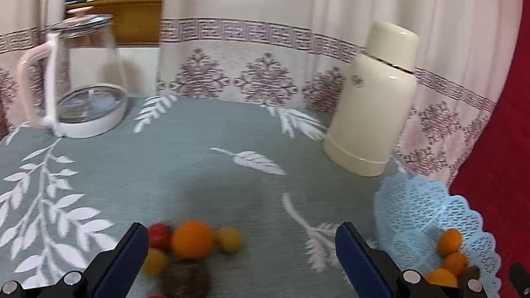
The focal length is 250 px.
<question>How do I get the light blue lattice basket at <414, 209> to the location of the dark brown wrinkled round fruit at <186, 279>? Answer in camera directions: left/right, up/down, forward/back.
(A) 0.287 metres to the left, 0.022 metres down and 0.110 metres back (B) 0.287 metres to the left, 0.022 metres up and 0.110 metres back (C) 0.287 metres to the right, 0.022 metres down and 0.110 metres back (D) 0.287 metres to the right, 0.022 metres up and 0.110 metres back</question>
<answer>A</answer>
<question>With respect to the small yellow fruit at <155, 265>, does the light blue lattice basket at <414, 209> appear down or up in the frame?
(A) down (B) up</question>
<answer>B</answer>
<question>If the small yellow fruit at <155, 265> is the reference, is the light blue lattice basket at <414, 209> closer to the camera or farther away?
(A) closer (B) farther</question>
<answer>B</answer>
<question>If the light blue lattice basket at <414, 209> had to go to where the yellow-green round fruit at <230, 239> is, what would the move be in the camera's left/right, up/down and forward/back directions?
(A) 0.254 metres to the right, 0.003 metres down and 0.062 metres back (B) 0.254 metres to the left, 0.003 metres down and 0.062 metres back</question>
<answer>B</answer>
